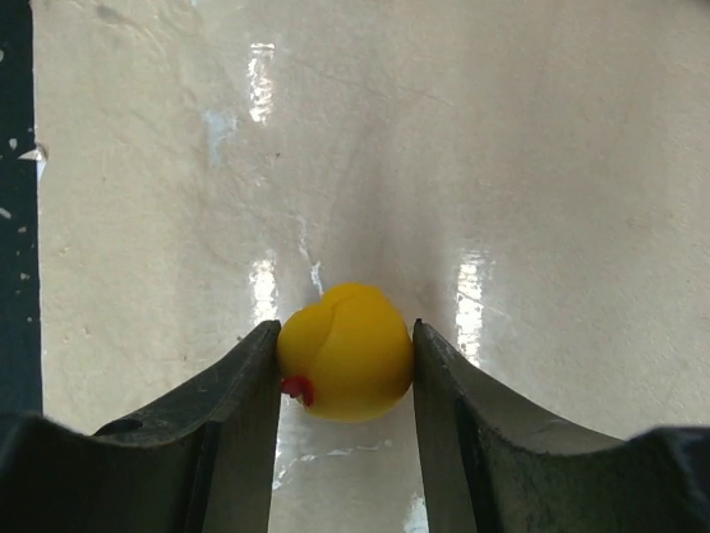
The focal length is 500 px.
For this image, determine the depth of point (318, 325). ~12.5 cm.
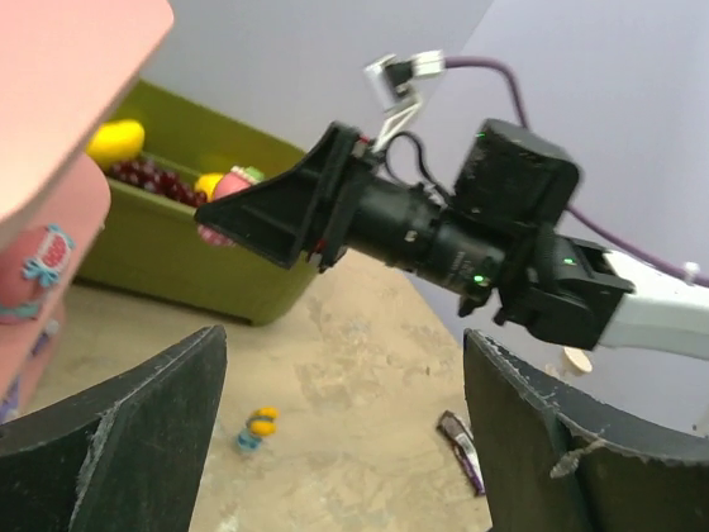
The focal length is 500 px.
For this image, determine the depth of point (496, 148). ~29.6 cm.
